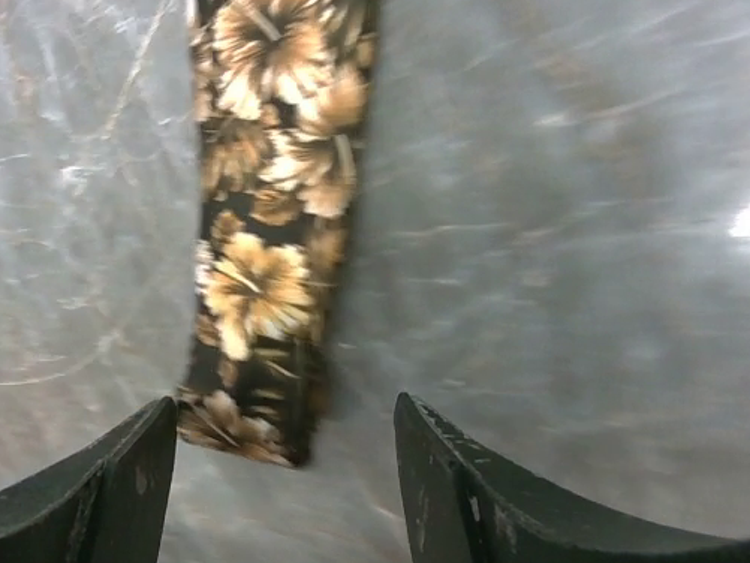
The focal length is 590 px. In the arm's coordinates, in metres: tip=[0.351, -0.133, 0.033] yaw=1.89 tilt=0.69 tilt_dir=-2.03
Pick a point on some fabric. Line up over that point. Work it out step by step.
Fabric: at (282, 45)
Where the gripper would land: (300, 397)
Gap right in the image ≈ -0.007 m
Gap up in the image ≈ 0.084 m
Image right, in the arm's axes = (cos(yaw), sin(yaw)) = (cos(1.89), sin(1.89)) = (-0.314, 0.949)
Image up, in the arm's axes = (-sin(yaw), cos(yaw)) = (-0.949, -0.314)
Move = gap right × image right + gap up × image up = -0.007 × (-0.314, 0.949) + 0.084 × (-0.949, -0.314) = (-0.078, -0.033) m
Target = tip + move = (0.351, -0.133) + (-0.078, -0.033) = (0.273, -0.166) m
Length of the move = √((-0.078)² + (-0.033)²) = 0.085 m
Lined up to begin with (within 0.02 m)? 0.085 ≥ 0.02, so no
